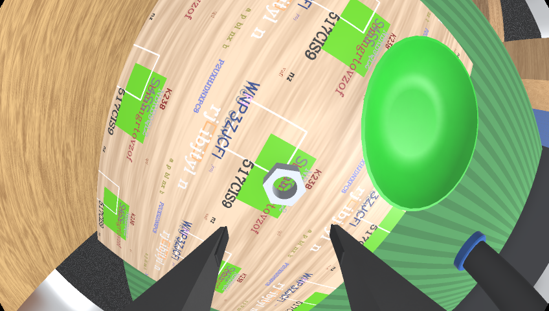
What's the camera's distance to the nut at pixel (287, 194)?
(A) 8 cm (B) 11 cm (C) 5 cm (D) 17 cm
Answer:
(D) 17 cm
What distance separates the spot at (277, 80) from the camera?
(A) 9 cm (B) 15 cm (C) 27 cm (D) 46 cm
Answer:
(B) 15 cm
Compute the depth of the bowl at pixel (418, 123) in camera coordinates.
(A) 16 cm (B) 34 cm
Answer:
(A) 16 cm
